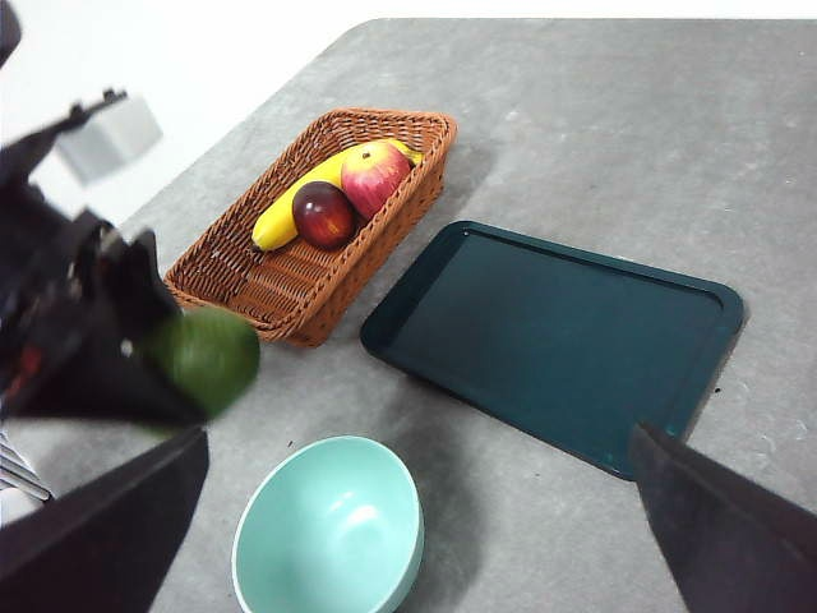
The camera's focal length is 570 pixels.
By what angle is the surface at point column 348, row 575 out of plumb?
80 degrees.
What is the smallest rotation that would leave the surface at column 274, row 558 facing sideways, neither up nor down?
28 degrees.
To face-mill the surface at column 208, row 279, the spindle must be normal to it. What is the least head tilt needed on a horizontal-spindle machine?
24 degrees.
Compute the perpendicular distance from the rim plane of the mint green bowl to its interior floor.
54 mm.
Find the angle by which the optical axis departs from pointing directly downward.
45 degrees.
